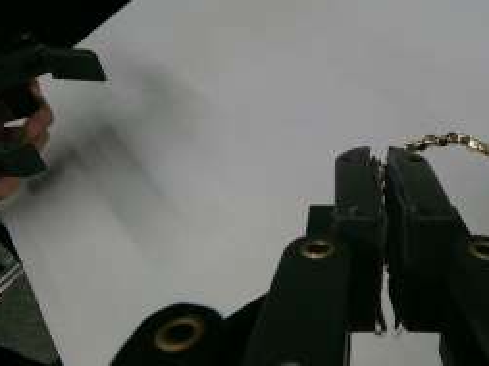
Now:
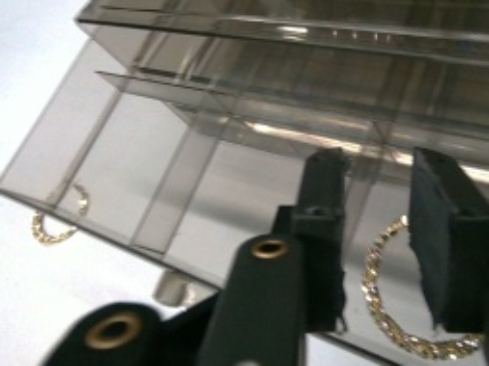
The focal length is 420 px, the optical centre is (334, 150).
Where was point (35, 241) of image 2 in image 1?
hidden
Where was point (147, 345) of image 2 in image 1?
on the gripper
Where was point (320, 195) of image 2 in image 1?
on the gripper
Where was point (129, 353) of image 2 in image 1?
on the gripper
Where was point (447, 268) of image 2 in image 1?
on the gripper
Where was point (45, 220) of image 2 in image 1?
hidden
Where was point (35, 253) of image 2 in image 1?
hidden
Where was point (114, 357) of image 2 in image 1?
on the gripper
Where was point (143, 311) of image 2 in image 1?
on the gripper
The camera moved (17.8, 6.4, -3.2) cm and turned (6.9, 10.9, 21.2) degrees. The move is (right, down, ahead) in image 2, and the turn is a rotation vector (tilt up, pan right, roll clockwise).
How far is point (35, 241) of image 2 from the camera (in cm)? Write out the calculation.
Match in image 1: hidden, so can't triangulate
Depth ≈ 28.1 cm
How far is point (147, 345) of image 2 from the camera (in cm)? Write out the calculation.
Match in image 1: it moves with the camera, so can't triangulate
Depth ≈ 5.3 cm
